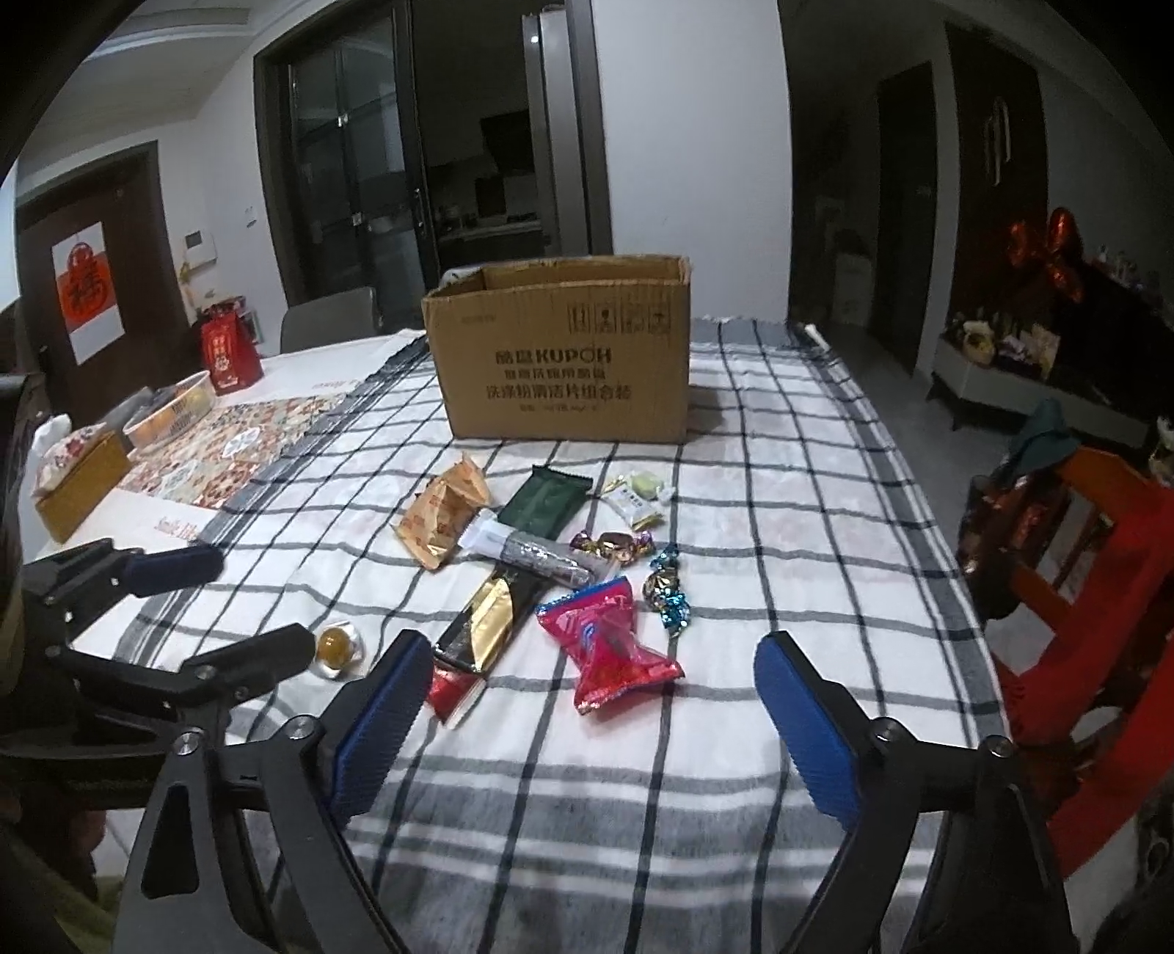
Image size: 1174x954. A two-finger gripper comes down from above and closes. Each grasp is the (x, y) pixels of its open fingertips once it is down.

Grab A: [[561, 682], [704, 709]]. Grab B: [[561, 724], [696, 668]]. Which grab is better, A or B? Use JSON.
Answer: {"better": "B", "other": "slips"}

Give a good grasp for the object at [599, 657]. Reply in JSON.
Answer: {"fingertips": [[546, 661], [661, 636]]}

